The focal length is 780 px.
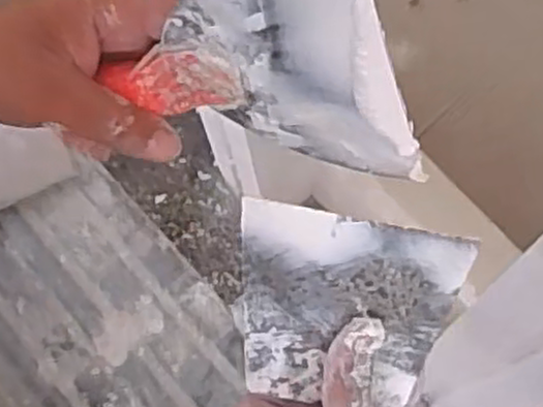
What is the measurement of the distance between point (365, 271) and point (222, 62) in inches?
4.41

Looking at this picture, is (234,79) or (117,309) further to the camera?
(117,309)

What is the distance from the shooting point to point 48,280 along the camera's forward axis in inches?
26.79

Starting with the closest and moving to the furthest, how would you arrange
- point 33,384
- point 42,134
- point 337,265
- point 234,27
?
point 234,27 < point 337,265 < point 33,384 < point 42,134

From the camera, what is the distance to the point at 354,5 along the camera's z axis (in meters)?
0.277

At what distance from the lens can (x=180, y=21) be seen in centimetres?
32.3

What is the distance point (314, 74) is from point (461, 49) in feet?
7.129

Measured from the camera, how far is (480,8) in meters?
2.404

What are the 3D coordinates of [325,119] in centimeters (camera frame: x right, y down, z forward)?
(2.4, -3.8, 34.7)

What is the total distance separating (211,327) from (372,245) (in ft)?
1.082

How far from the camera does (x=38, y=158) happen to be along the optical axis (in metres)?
0.746

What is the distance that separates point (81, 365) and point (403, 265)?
38.8 centimetres

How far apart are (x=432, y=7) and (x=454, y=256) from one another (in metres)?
2.231

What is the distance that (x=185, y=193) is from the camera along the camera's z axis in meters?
2.425

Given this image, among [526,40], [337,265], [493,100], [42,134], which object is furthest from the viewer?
[526,40]

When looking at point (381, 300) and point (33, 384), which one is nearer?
point (381, 300)

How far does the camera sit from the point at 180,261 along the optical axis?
67.5cm

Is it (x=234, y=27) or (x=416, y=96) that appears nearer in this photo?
(x=234, y=27)

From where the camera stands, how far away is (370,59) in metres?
0.294

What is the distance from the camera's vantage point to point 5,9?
330 mm

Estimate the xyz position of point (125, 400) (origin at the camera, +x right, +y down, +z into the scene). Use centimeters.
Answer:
(-11.6, 15.7, 64.1)

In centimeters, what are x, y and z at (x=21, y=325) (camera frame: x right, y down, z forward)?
(-20.4, 10.0, 66.4)

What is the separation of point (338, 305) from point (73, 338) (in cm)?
36.4
